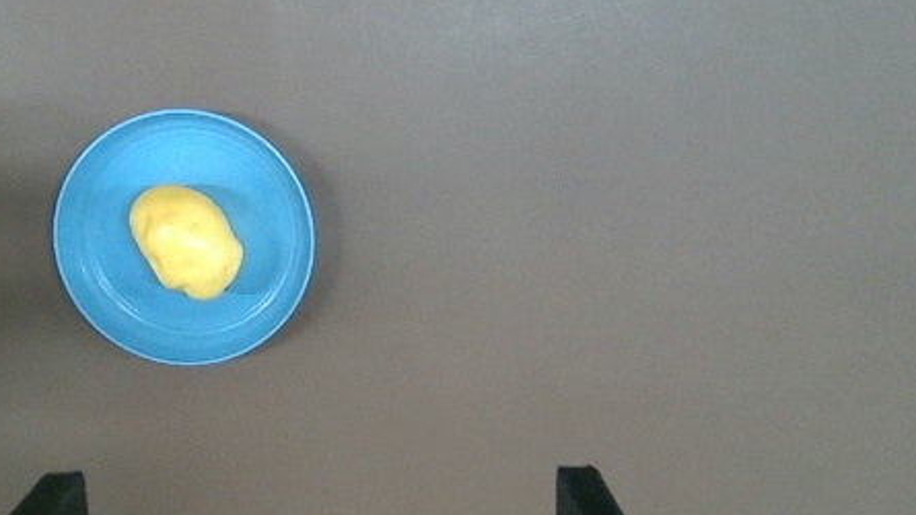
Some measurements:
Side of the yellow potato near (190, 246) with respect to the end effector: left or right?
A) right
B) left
B) left
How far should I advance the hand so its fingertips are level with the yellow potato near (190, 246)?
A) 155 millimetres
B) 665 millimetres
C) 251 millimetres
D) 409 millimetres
D) 409 millimetres
